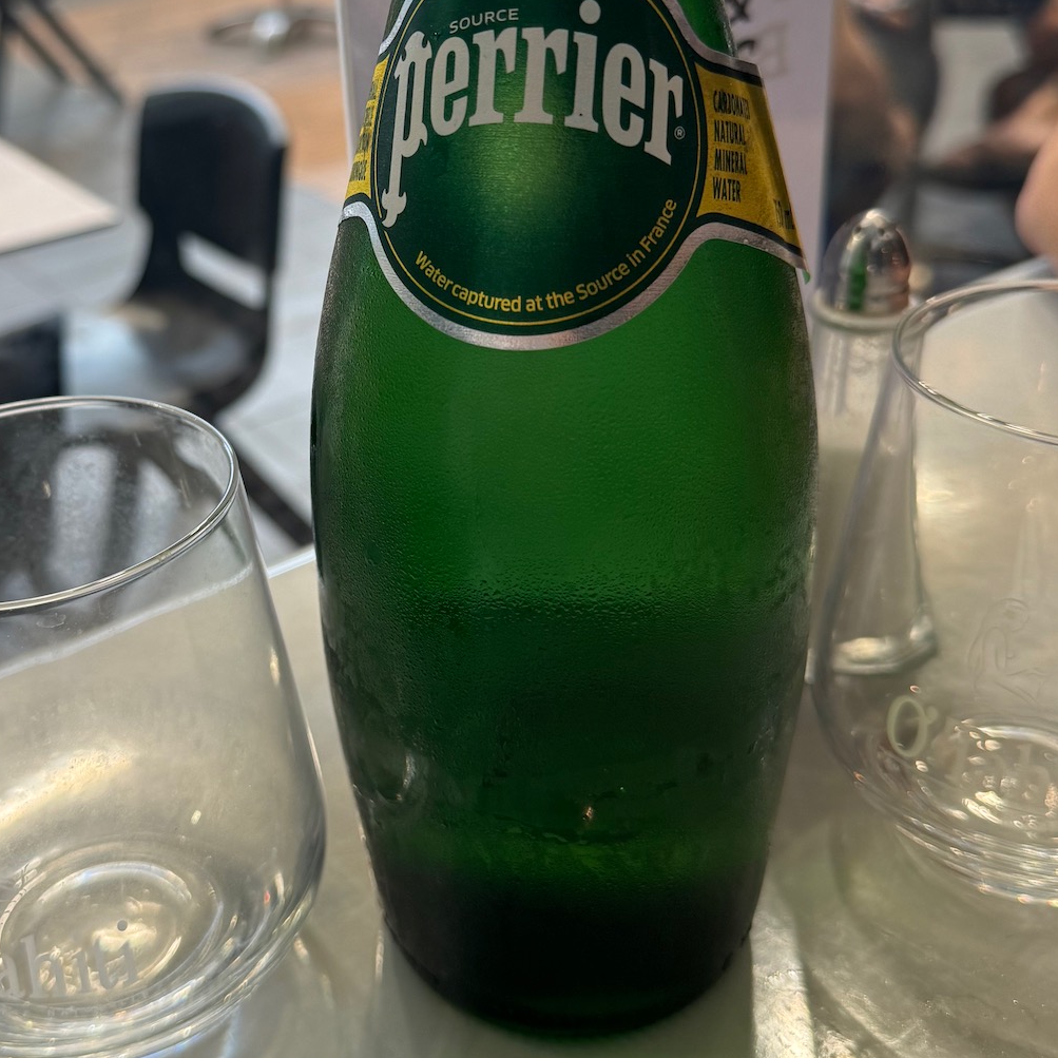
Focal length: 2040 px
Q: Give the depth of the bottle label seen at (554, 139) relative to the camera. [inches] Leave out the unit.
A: 12.7
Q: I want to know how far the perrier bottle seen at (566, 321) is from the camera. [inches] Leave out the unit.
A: 12.9
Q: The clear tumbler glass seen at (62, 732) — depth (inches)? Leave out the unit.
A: 14.7
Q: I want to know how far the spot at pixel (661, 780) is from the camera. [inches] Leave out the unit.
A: 13.8
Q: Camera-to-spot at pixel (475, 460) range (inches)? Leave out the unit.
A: 13.7
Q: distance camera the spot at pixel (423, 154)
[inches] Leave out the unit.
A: 13.2
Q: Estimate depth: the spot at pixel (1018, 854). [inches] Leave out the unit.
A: 14.4
